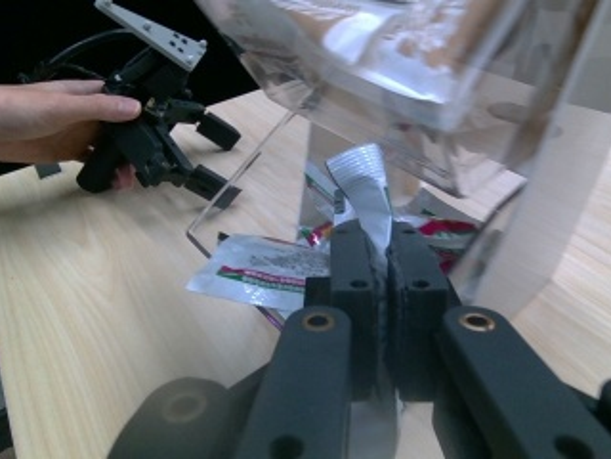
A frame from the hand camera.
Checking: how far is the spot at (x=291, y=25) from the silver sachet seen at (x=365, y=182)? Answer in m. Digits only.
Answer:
0.059
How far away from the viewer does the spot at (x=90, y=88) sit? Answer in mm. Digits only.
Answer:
347
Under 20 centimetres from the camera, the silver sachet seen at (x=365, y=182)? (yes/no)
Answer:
yes
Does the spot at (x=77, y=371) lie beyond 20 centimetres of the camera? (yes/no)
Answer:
yes
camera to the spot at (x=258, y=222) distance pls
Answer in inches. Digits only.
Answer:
13.9
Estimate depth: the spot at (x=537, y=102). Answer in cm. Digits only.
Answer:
14.6
